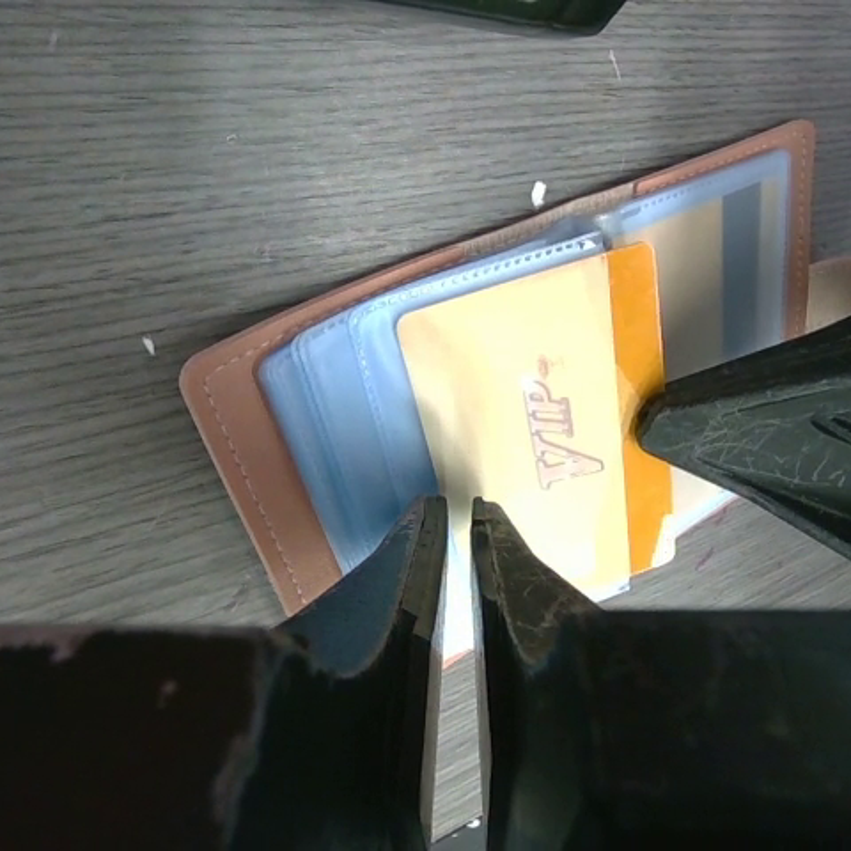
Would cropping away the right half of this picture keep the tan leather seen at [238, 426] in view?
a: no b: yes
b: yes
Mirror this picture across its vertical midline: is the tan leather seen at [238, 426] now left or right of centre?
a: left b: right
b: right
